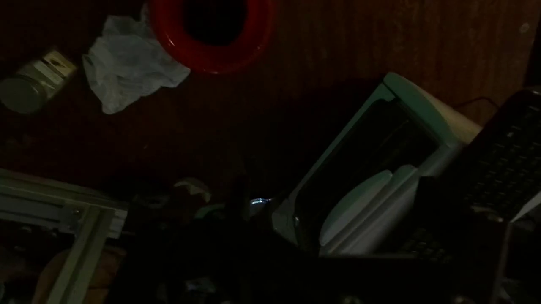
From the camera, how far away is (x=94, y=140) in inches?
19.71

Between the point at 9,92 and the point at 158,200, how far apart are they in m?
0.293

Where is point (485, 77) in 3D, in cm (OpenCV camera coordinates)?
(36.0, -12.7, 52.4)

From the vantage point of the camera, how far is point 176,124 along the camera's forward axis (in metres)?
0.503

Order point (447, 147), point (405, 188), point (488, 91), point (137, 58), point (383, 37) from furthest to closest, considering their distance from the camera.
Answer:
1. point (488, 91)
2. point (383, 37)
3. point (137, 58)
4. point (405, 188)
5. point (447, 147)

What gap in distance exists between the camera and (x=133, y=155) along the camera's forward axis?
0.528 m

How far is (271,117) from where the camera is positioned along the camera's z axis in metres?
0.518

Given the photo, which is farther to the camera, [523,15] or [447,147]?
[523,15]

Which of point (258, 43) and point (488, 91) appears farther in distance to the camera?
point (488, 91)

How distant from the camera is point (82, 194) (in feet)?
1.818

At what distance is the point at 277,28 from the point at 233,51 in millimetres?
71

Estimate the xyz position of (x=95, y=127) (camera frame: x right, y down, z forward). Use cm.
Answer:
(-27.7, -4.1, 48.8)

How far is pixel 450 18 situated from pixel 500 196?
0.262 m

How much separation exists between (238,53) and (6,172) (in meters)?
0.442

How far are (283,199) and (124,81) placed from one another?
36.1 centimetres

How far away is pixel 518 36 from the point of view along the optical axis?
1.590 feet

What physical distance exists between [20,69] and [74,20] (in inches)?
3.80

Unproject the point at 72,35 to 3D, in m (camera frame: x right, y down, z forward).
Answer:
(-0.259, -0.153, 0.403)

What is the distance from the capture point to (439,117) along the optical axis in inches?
14.63

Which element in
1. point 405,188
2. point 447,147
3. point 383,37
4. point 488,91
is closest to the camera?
point 447,147

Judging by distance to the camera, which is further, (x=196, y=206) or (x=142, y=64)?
(x=196, y=206)

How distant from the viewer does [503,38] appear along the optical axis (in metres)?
0.484

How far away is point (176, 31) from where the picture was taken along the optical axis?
38.5cm
